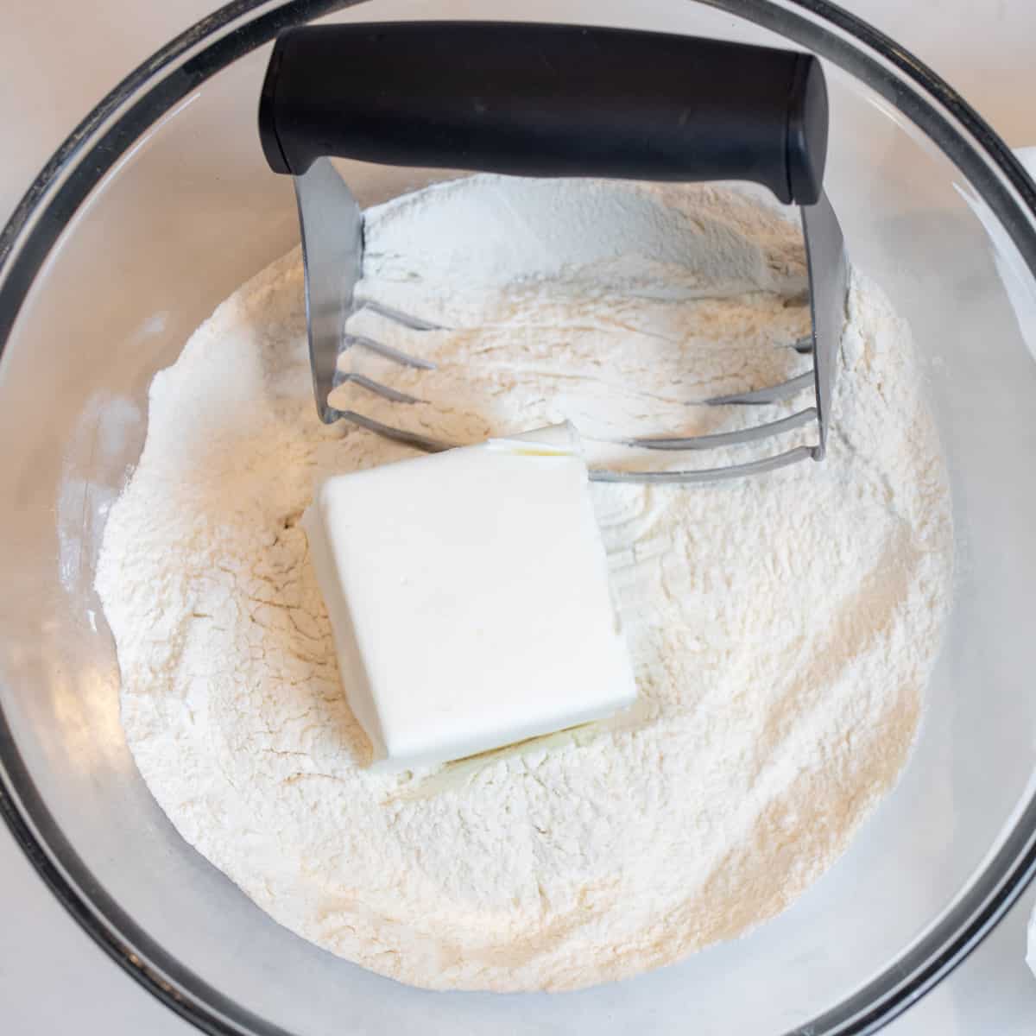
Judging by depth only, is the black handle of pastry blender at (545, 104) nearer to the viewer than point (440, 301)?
Yep.
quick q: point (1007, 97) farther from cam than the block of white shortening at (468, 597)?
Yep.
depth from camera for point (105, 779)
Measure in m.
Roughly 0.381 meters from the viewpoint.
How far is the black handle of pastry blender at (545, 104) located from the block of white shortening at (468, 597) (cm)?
The distance is about 10.2 centimeters.
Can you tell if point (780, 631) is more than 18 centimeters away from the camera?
Yep.
